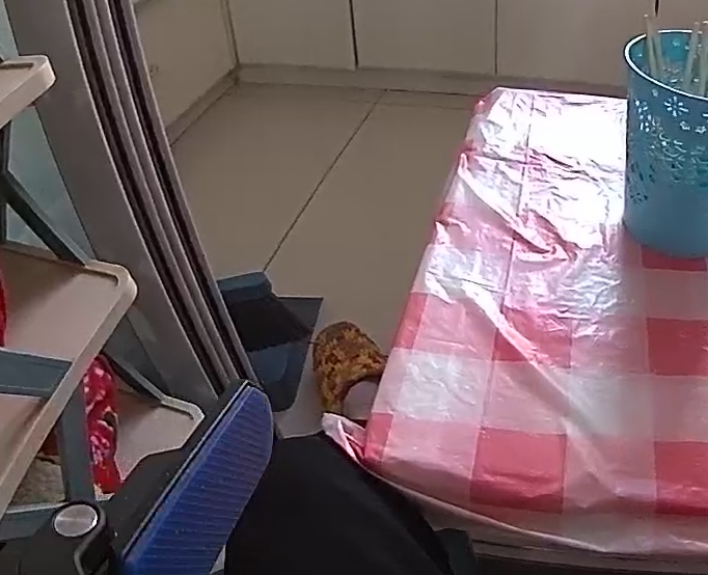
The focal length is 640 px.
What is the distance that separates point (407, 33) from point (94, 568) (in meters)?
1.558

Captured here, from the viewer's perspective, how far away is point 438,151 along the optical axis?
4.608 feet

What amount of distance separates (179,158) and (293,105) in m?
0.341

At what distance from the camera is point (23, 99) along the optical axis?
0.304m

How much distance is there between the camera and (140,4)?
1275 mm

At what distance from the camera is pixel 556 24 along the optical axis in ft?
4.318

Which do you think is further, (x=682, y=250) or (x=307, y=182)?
(x=307, y=182)

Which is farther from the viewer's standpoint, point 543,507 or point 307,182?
point 307,182

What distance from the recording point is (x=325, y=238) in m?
1.241

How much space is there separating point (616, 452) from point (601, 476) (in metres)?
0.021

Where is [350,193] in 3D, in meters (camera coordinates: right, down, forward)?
(-0.009, -0.195, 1.333)

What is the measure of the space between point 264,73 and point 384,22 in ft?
1.355

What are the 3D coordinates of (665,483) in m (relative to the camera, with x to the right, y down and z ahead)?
(0.176, 0.122, 0.333)

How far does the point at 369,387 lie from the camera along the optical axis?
2.726 feet

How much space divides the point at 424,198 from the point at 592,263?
82.0 cm

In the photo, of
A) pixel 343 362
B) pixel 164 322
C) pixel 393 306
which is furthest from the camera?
pixel 393 306

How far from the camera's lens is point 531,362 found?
423 millimetres

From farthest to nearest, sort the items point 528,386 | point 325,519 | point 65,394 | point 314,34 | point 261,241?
point 314,34 > point 261,241 > point 528,386 > point 65,394 > point 325,519

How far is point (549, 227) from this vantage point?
524 mm

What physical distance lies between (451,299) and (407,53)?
1201mm

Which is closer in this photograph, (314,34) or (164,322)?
(164,322)

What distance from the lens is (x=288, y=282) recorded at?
3.838ft

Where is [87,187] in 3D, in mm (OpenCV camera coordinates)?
(-224, -74, 493)
